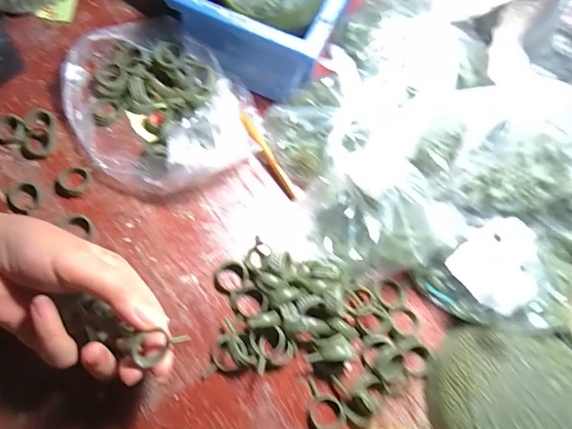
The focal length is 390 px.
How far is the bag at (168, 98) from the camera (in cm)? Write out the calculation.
Opposite edges: (61, 104), (242, 104)
Real size ≈ 14.6 cm
Size in the image = 242 - 61 = 181 px
Depth = focal length · real size / size in the image = 390 · 14.6 / 181 = 31.5 cm
